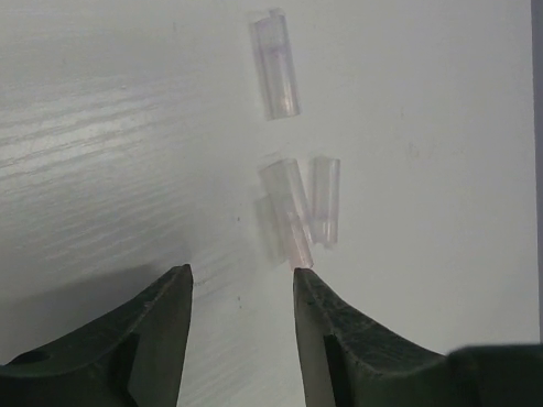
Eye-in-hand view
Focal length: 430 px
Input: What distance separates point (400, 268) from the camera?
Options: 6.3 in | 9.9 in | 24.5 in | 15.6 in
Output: 9.9 in
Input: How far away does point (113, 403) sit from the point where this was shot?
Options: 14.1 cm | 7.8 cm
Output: 7.8 cm
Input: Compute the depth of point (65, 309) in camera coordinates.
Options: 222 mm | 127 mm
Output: 127 mm
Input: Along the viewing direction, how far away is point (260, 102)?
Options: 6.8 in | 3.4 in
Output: 6.8 in
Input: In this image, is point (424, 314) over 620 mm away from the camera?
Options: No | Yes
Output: No
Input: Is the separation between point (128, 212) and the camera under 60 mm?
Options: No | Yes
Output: No
